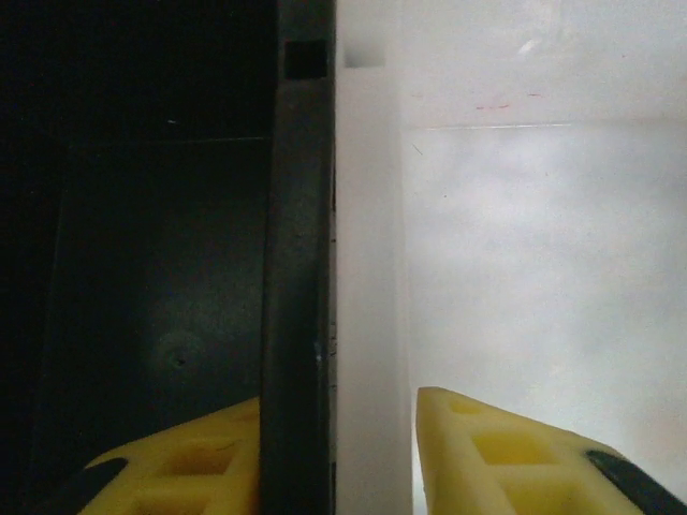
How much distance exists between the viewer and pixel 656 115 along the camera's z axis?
0.137 metres

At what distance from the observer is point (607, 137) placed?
137 mm

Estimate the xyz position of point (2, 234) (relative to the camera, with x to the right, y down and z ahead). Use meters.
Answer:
(-0.111, -0.008, 0.133)

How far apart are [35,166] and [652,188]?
207 millimetres

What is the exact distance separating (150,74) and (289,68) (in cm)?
8.4

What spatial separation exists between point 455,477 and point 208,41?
0.405 feet

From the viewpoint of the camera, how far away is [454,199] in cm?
14.1

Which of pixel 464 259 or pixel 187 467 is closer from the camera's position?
pixel 187 467

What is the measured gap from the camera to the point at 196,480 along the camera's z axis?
0.193 feet

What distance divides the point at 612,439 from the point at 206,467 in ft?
0.390

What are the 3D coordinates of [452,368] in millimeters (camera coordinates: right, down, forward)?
(33, 35, 132)

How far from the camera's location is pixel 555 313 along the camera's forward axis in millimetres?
132

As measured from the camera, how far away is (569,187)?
136mm

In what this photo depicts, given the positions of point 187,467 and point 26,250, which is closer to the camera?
point 187,467

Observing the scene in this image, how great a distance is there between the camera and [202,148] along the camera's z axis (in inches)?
5.96

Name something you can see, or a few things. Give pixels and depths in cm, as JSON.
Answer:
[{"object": "black bin", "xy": [140, 268], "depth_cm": 14.5}, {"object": "white bin", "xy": [537, 268], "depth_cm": 13.5}]

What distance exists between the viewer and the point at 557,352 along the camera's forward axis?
0.428 ft
